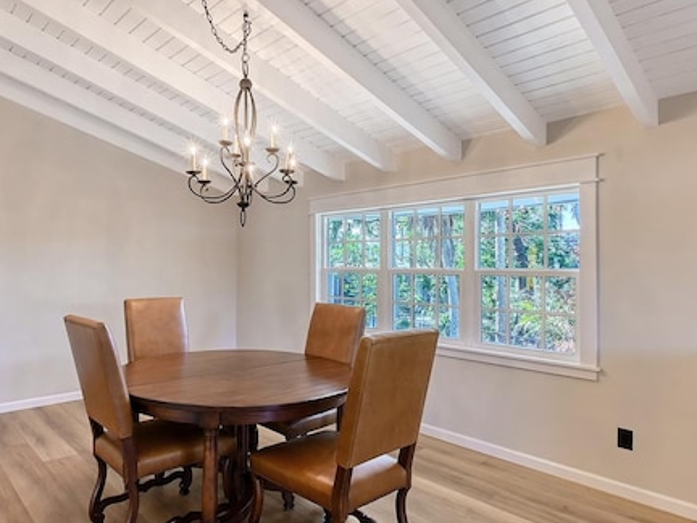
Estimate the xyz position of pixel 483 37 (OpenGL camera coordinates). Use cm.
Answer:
(65, 110, -252)

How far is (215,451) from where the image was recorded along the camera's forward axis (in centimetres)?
196

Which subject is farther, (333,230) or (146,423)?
(333,230)

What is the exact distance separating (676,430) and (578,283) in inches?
34.5

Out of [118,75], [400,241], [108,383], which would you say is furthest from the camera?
[400,241]

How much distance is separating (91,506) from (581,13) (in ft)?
10.0

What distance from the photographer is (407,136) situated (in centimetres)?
370

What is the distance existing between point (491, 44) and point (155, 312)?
2471 millimetres

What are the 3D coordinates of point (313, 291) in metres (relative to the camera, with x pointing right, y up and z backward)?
(-0.34, -0.28, -4.50)

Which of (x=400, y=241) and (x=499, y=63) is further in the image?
(x=400, y=241)

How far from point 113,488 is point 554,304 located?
9.40 feet

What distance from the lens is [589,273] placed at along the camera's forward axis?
9.88 ft

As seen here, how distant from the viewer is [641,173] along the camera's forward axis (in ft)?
9.40

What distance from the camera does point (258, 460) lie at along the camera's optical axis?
197 cm

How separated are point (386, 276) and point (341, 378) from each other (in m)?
1.80

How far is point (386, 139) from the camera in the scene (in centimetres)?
381

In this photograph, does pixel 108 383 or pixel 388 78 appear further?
pixel 388 78

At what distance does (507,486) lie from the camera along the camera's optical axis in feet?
9.55

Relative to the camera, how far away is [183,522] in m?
2.11

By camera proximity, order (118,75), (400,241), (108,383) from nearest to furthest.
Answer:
1. (108,383)
2. (118,75)
3. (400,241)

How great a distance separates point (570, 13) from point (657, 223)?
120cm

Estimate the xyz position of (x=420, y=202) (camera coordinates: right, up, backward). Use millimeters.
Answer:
(521, 445, -3780)

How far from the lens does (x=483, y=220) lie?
3.56 metres
